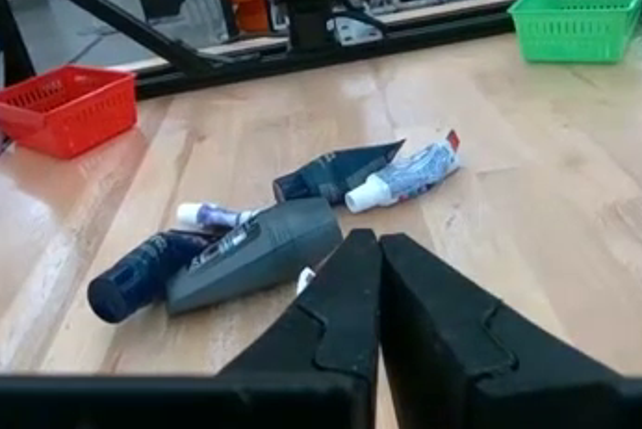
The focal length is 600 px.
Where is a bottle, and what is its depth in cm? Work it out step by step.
Location: (405, 181)
Edge pixels: (349, 209), (455, 152)
Span in pixels = √((455 − 349)² + (209 − 152)²) = 120 px
Real span ≈ 9.0 cm
Depth = focal length × real span / span in pixels = 600 × 9.0 / 120 = 45.0 cm
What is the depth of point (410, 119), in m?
0.547
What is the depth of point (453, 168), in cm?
44.2
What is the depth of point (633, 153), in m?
0.424
